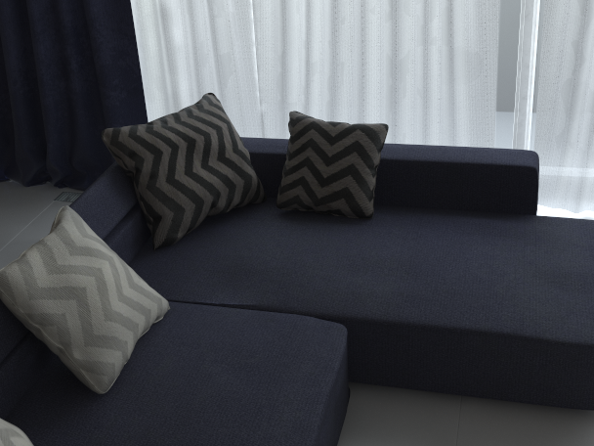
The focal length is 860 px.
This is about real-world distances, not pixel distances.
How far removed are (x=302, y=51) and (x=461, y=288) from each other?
1.61 metres

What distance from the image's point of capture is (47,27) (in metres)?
4.21

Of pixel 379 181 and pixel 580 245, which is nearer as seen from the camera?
pixel 580 245

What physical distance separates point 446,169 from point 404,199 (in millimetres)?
216

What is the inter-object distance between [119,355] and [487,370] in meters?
1.17

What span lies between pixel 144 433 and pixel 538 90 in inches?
93.0

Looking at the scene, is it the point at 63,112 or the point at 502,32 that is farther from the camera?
the point at 63,112

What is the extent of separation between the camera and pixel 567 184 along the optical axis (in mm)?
3999

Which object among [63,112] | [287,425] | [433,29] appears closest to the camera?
[287,425]

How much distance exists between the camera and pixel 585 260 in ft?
10.2

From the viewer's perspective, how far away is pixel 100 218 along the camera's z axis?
308 cm

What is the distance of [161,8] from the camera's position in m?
4.05

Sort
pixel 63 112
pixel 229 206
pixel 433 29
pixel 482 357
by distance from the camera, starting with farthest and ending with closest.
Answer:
1. pixel 63 112
2. pixel 433 29
3. pixel 229 206
4. pixel 482 357

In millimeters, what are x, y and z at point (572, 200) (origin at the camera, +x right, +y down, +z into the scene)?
(1255, -107, 4010)

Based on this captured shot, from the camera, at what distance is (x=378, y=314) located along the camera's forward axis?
2849 mm

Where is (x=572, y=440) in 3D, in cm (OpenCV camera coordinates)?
(85, 67, 274)

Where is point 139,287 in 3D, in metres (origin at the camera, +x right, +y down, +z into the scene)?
(-0.51, 0.20, 2.76)

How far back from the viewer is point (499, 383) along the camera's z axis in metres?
2.83

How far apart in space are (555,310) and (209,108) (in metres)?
1.55

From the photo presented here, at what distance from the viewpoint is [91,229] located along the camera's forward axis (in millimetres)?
2776

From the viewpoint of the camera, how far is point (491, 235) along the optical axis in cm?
326

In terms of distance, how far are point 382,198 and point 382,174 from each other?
11 centimetres

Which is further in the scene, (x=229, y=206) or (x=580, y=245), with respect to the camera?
(x=229, y=206)
